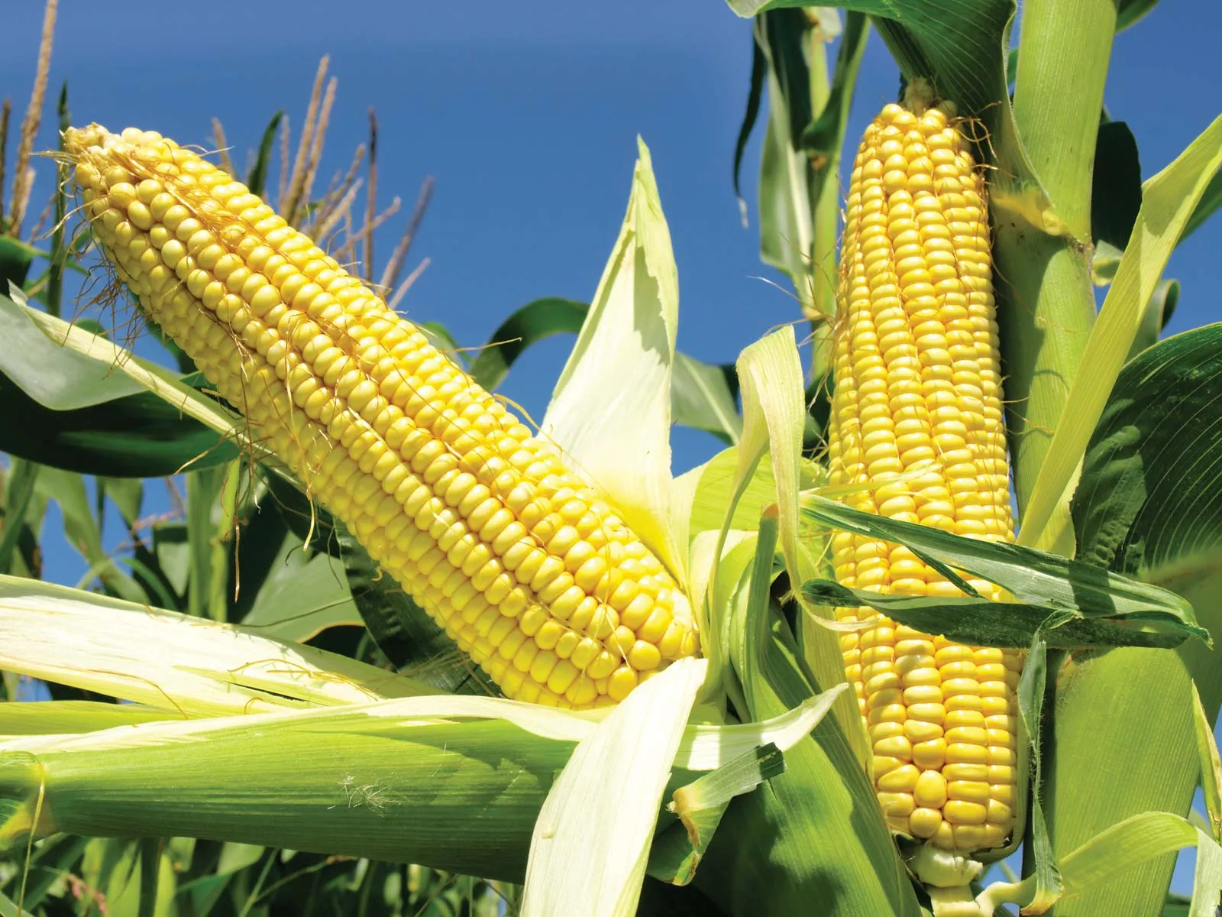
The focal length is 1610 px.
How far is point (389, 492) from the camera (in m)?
0.43
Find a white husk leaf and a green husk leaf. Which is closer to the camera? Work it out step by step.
White husk leaf: at (628, 377), depth ≈ 47.4 cm
Green husk leaf: at (785, 452), depth ≈ 35.9 cm
Comparison: 35.9 < 47.4
Closer to the camera: green husk leaf
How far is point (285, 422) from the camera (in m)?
0.44
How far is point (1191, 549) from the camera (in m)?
0.41
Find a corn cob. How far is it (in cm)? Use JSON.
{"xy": [932, 474], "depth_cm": 41.7}
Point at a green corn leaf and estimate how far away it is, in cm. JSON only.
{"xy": [1026, 571], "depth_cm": 36.0}
